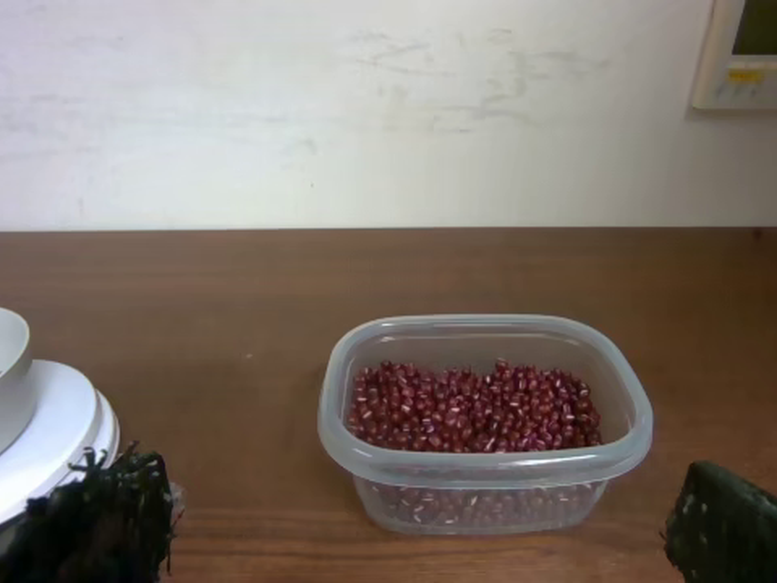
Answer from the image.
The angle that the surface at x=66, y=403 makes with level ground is 10 deg.
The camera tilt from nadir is 60 deg.
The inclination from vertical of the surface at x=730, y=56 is 0 deg.
